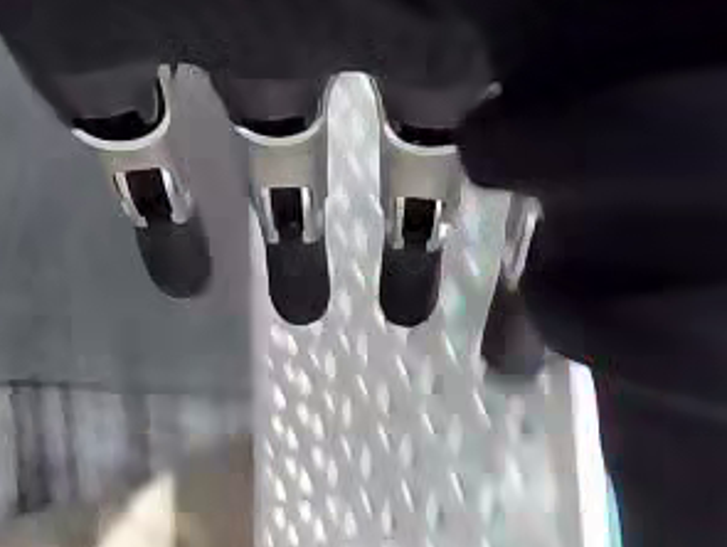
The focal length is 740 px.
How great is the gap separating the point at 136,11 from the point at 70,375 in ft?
1.963

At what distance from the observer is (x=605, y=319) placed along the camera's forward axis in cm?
6.1

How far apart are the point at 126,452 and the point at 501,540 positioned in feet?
1.846

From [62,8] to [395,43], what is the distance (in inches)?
1.36

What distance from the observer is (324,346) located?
0.188m

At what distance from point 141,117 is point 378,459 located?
8.1 centimetres

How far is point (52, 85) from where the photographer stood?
10.2cm

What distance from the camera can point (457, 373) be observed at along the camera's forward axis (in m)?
0.144

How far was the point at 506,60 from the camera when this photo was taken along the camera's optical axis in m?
0.064

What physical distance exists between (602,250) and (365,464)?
0.377 feet

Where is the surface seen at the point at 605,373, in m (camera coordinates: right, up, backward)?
(0.022, -0.009, -0.067)

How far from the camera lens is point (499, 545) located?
122 mm

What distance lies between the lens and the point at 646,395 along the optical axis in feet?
0.214

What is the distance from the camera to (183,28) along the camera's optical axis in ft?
0.266

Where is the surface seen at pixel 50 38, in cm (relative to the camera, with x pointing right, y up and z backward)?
(-3.2, 2.3, -8.8)

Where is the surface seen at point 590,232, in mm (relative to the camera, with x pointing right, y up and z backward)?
(18, 3, -60)

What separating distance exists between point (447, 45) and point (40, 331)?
0.615m

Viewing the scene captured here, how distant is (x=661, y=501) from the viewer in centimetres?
7.1
